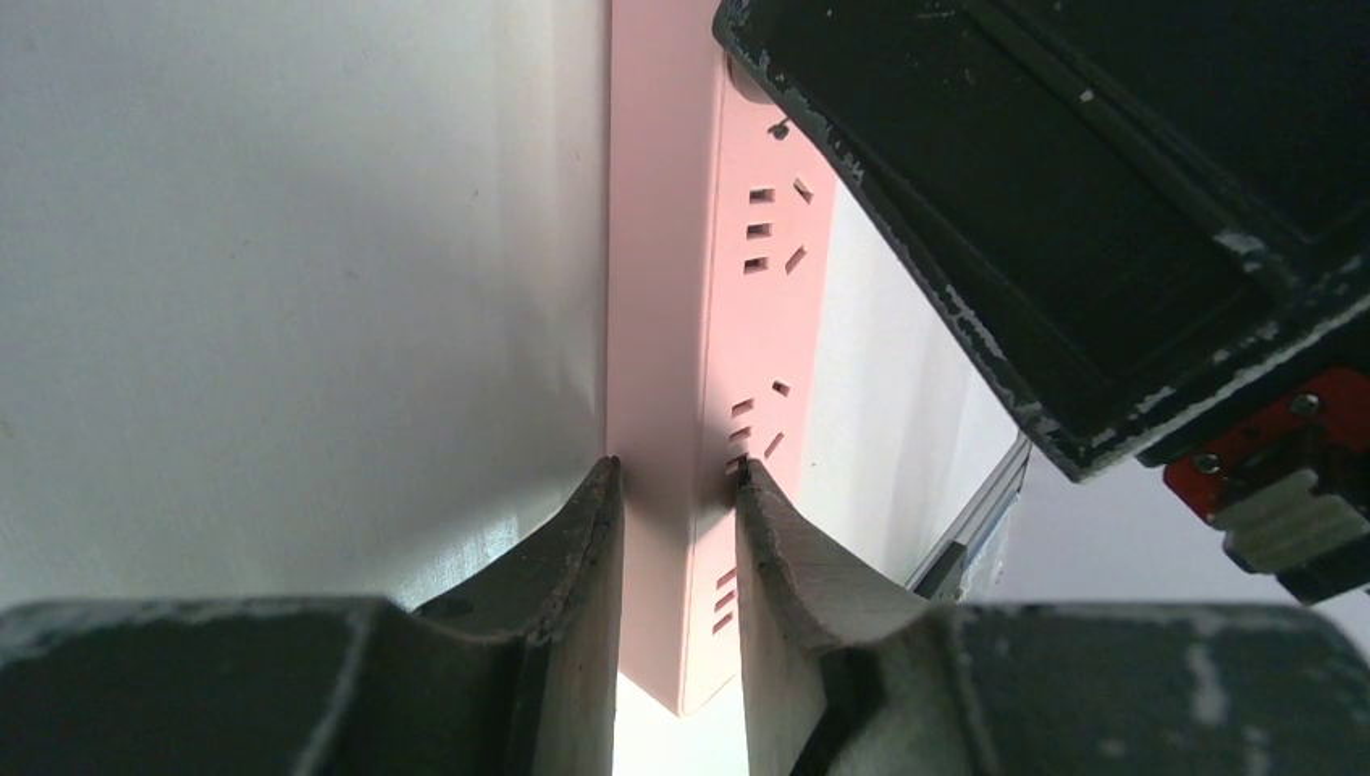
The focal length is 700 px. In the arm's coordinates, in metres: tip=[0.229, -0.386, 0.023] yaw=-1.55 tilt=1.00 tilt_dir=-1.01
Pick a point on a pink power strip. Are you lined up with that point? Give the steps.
Pink power strip: pixel (721, 178)
Going straight down, the gripper lands at: (681, 473)
Gap right in the image ≈ -0.001 m
Gap up in the image ≈ 0.062 m
Image right, in the arm's axes = (cos(yaw), sin(yaw)) = (cos(-1.55), sin(-1.55)) = (0.021, -1.000)
Image up, in the arm's axes = (-sin(yaw), cos(yaw)) = (1.000, 0.021)
Move = gap right · image right + gap up · image up = -0.001 · (0.021, -1.000) + 0.062 · (1.000, 0.021) = (0.062, 0.002) m
Goal = tip + move = (0.229, -0.386) + (0.062, 0.002) = (0.291, -0.384) m
Distance to move = √(0.062² + 0.002²) = 0.062 m
Lined up (within 0.02 m)? 0.062 ≥ 0.02, so no
